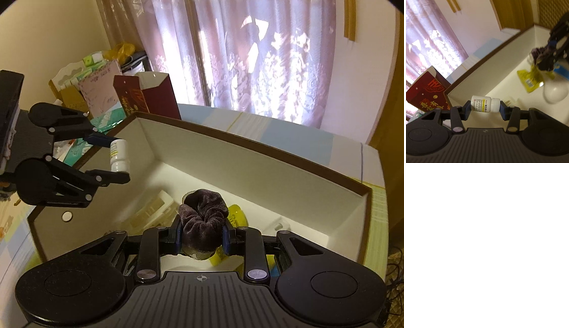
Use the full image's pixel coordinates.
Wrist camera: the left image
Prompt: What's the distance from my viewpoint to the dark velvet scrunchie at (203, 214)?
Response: Roughly 11.5cm

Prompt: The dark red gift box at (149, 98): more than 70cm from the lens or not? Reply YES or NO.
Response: NO

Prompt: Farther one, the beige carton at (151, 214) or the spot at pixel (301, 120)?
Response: The spot at pixel (301, 120)

